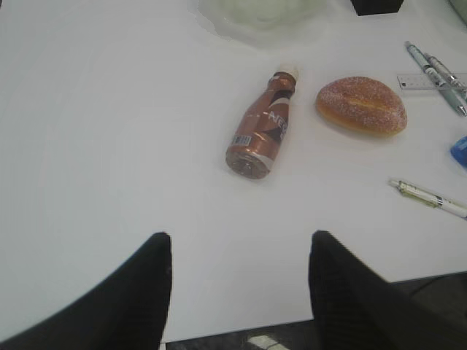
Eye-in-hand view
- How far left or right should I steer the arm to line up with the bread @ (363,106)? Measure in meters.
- Right 0.153 meters.
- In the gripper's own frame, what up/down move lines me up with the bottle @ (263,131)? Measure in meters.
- Down 0.043 meters.
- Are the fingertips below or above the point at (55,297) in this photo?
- Above.
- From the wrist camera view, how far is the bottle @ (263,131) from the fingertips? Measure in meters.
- Approximately 0.306 meters.
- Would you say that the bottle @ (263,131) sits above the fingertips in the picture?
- Yes.
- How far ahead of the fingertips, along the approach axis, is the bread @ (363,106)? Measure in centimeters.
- Approximately 33.7 centimeters.
